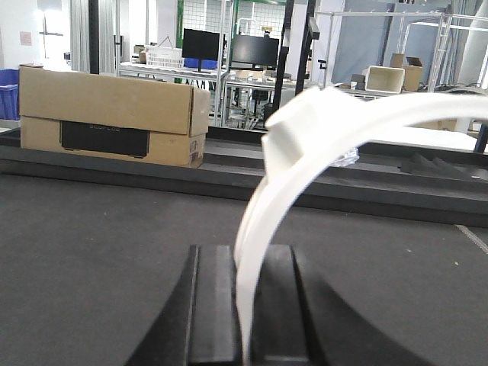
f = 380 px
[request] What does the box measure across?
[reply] around 217 millimetres
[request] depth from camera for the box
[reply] around 995 millimetres
